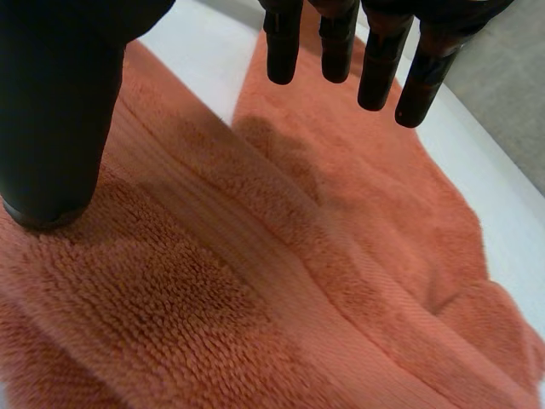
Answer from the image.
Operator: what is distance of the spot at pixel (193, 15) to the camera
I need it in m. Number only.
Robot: 0.308
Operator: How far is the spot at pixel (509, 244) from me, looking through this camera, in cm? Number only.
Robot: 36.7
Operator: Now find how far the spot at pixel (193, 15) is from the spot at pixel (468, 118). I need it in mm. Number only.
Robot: 655
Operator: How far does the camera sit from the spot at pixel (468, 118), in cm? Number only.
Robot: 72.6
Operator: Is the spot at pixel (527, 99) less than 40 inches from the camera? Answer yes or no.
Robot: yes
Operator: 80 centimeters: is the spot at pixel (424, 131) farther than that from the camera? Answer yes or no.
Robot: no
